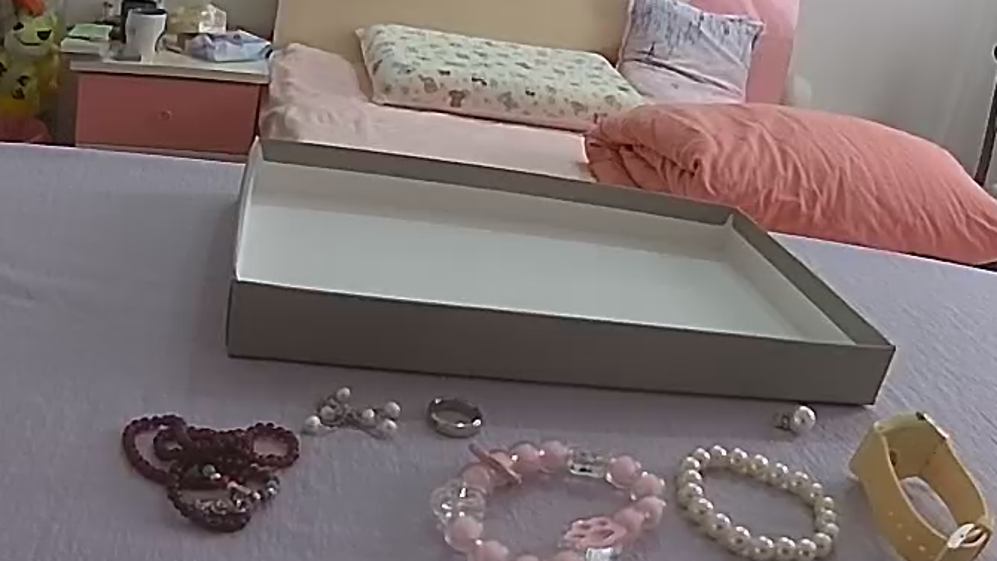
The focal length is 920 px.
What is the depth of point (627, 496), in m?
0.337
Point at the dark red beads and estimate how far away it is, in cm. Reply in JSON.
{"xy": [207, 463], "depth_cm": 29.6}
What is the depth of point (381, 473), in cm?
32.2
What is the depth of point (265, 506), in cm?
29.1
